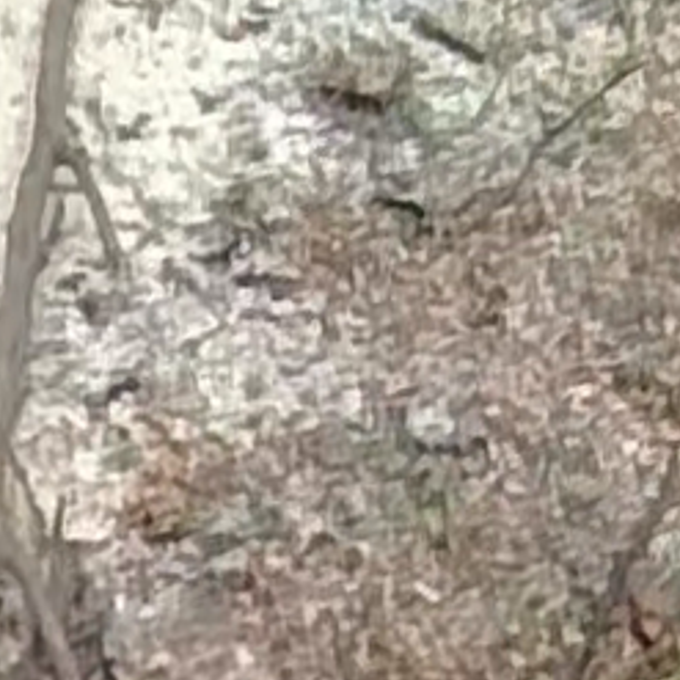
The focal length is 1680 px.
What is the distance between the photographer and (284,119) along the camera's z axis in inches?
42.64

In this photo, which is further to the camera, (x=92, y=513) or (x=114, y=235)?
(x=114, y=235)

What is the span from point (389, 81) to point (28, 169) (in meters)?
0.236

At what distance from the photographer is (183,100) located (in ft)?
3.616

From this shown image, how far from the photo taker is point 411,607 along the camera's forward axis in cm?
88.6

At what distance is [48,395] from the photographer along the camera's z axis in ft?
3.140

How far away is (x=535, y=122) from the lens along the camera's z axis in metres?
1.132

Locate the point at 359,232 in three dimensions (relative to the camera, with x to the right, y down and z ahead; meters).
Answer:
(0.012, -0.066, 1.031)

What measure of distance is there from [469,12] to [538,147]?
0.135m

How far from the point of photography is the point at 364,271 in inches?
40.19

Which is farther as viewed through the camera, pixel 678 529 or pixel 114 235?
pixel 114 235

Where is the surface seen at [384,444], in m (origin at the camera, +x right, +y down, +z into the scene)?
(0.025, 0.059, 0.952)

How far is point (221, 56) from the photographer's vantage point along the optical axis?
1.131 m

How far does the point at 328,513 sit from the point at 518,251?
0.224m

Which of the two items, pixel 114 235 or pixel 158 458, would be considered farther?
pixel 114 235

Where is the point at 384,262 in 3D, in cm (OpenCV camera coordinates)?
(2.7, -4.7, 102.2)

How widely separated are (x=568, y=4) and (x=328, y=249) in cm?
31.4

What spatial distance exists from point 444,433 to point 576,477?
3.12 inches

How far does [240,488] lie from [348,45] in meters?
0.336

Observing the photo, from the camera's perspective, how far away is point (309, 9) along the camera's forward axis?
1.148 meters

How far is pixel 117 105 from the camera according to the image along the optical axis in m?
1.091
